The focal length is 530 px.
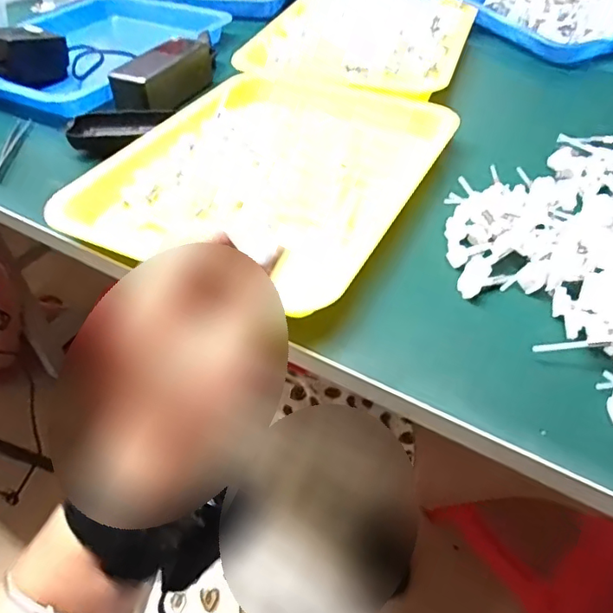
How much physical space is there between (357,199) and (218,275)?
0.243 meters

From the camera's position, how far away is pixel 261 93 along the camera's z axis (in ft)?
1.942

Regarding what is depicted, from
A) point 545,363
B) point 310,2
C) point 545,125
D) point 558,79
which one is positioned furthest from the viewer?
point 310,2

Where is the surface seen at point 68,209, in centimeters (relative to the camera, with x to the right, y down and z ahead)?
(-19.6, -8.0, 44.1)

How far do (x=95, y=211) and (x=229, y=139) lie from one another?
0.481 feet

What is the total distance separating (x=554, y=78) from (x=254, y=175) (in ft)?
1.462

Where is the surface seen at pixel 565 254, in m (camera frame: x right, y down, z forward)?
(0.191, -0.038, 0.392)

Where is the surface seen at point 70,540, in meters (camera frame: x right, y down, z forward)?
(-0.106, 0.106, 0.241)

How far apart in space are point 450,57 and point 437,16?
0.395ft

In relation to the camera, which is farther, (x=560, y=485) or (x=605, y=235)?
(x=605, y=235)

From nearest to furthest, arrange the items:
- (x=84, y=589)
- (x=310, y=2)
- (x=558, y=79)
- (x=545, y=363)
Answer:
(x=84, y=589)
(x=545, y=363)
(x=558, y=79)
(x=310, y=2)

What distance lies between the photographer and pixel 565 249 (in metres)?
0.395

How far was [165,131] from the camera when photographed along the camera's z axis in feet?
1.682

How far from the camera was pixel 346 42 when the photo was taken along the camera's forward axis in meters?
0.668

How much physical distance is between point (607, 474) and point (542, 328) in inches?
4.17

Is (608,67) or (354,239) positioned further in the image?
(608,67)

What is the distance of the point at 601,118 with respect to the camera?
620 mm

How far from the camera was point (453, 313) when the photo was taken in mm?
378

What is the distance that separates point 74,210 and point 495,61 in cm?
56.2

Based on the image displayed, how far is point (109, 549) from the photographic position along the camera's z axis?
23.5 cm

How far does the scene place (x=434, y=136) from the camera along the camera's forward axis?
0.506m

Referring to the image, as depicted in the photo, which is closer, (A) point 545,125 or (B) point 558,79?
(A) point 545,125

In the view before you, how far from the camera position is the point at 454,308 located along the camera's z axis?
38.2cm
